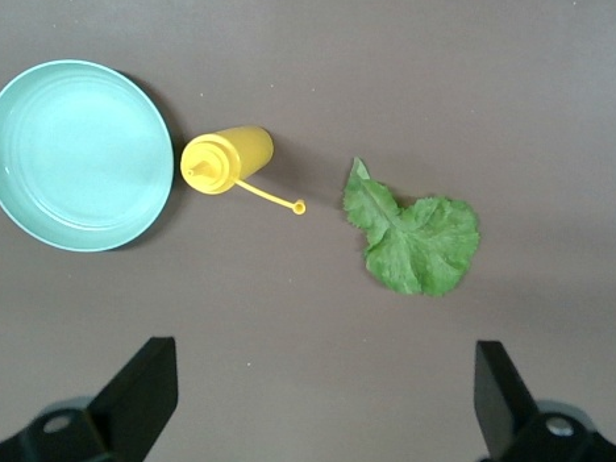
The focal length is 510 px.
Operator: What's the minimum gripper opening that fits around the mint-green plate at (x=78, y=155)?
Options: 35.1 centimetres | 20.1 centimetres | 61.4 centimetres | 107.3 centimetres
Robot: 20.1 centimetres
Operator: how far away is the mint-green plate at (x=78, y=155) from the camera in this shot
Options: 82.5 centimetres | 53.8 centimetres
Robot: 53.8 centimetres
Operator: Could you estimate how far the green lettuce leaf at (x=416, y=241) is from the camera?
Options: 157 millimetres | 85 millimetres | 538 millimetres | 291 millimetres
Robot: 538 millimetres
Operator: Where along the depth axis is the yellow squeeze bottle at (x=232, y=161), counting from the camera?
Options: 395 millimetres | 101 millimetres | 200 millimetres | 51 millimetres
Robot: 395 millimetres
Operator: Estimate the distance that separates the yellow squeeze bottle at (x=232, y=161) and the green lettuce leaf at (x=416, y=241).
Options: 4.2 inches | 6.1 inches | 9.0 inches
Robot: 9.0 inches
